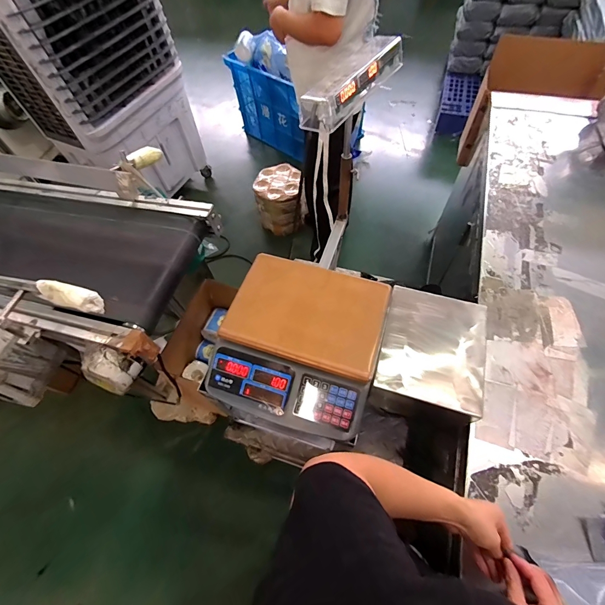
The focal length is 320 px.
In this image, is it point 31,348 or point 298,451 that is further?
point 298,451

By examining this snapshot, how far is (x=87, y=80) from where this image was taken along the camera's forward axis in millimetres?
1374

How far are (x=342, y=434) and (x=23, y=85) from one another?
184.0 centimetres

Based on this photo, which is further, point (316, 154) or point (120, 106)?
point (120, 106)

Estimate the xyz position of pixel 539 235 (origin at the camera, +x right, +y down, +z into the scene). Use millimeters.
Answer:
(635, -180, 866)

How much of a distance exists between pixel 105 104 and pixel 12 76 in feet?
1.078

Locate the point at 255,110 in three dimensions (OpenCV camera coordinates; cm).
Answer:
(-33.6, -136.0, 228.8)

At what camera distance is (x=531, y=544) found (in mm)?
529

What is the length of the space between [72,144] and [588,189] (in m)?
2.079

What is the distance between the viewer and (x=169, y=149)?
6.008ft

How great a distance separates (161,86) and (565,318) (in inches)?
78.41

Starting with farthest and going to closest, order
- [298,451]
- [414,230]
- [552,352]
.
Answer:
[414,230], [298,451], [552,352]

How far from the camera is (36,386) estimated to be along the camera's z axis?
0.744 meters

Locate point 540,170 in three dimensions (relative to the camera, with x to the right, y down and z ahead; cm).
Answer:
(73.0, -40.4, 99.1)

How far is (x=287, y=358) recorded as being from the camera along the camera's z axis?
622 millimetres

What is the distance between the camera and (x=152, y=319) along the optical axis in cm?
65.8

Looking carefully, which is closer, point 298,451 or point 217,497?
point 298,451

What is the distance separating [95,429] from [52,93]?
135.8 centimetres

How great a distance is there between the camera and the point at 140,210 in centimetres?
79.4

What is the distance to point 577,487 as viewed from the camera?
571 mm

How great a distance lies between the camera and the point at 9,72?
131.6 centimetres

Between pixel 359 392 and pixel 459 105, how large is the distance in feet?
8.440

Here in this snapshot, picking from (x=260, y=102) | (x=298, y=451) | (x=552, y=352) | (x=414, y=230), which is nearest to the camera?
(x=552, y=352)
